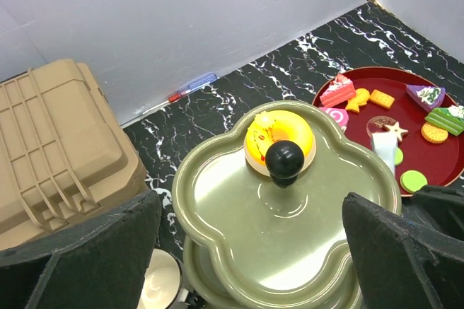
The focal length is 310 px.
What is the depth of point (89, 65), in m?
0.533
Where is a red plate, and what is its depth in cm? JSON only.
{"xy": [438, 160], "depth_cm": 56.7}
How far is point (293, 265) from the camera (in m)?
0.254
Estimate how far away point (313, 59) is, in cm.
71.2
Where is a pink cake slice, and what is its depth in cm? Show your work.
Pixel: (339, 92)
Edges: (320, 97), (352, 82)
Size in the image = √((352 − 320)² + (97 − 82)²) = 35 px
Actual size ≈ 7.0 cm
Depth = focal length × actual size ÷ size in the image = 310 × 7.0 ÷ 35 = 62.0 cm
